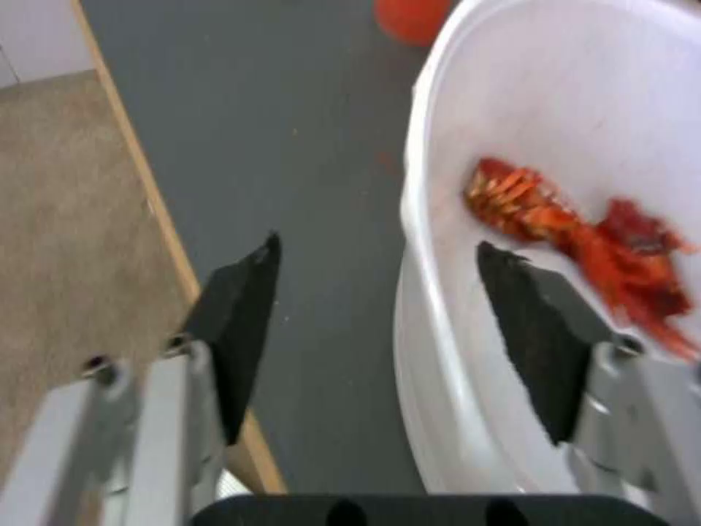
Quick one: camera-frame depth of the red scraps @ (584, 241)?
about 0.199 m
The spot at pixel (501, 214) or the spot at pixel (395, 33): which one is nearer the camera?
the spot at pixel (501, 214)
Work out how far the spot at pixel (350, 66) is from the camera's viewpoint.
about 0.247 m
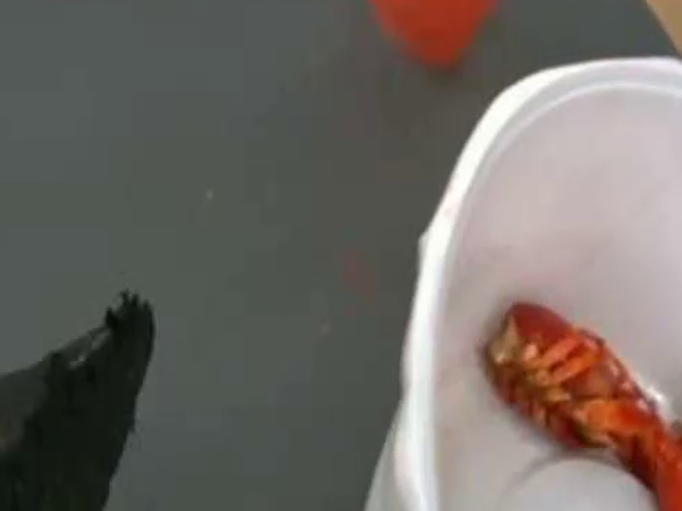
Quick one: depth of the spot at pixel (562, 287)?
about 0.235 m
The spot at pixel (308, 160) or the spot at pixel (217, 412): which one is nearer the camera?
the spot at pixel (217, 412)
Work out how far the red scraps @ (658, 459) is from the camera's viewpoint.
about 0.231 m
